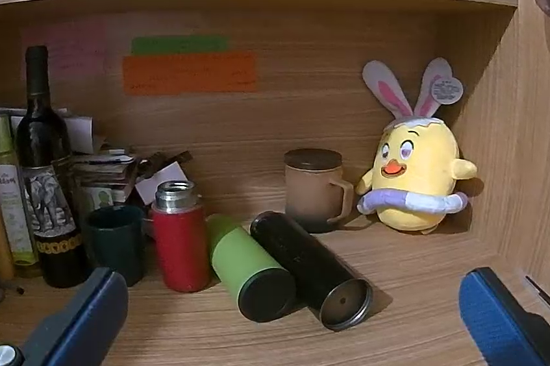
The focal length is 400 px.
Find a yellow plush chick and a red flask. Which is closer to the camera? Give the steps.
Yellow plush chick: at (415, 180), depth ≈ 55.8 cm
Red flask: at (181, 235), depth ≈ 42.6 cm
Compare the depths: 42.6 < 55.8
Closer: red flask
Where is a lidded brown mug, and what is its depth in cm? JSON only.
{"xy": [317, 190], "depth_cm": 58.6}
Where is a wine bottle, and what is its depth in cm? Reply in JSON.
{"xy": [45, 161], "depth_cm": 38.8}
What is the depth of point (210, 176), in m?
0.639
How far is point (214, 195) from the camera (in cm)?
64.8
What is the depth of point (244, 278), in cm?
38.6
